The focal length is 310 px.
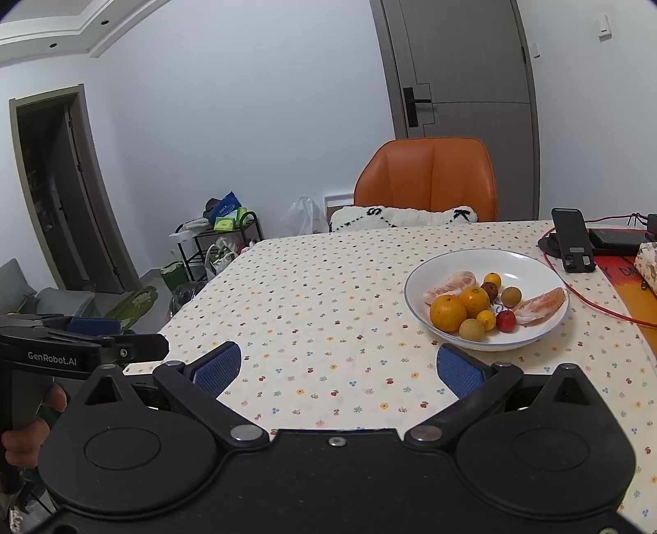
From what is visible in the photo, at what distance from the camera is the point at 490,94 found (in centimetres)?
137.1

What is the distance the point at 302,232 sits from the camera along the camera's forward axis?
178.2 cm

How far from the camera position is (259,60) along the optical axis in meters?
1.554

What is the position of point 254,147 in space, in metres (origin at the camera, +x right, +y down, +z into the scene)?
(-0.543, -0.811, 1.847)

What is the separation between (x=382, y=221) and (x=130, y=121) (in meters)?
2.370

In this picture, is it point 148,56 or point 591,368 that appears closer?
point 591,368

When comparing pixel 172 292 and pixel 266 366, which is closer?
pixel 266 366

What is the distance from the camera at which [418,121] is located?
1558 millimetres

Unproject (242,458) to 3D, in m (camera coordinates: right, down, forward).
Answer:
(-0.018, 0.036, 0.048)

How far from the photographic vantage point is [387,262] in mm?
515

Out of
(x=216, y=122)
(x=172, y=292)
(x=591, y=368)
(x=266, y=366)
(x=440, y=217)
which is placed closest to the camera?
(x=591, y=368)

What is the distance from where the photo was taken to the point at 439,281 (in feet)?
1.314

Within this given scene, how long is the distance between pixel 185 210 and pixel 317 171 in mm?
1133

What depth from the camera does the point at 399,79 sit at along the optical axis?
1.461m

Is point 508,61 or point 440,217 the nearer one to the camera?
point 440,217

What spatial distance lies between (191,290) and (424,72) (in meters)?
1.985

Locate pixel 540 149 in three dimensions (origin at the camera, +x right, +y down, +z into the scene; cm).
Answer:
(119.9, -71.6, 141.7)

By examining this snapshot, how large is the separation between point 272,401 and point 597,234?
596 mm

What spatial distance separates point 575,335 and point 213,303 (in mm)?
536

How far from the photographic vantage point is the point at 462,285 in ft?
1.195

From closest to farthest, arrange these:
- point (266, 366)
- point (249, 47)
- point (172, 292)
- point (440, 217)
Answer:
point (266, 366) < point (440, 217) < point (249, 47) < point (172, 292)

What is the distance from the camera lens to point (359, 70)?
1.492 metres

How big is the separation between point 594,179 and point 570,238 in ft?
3.061
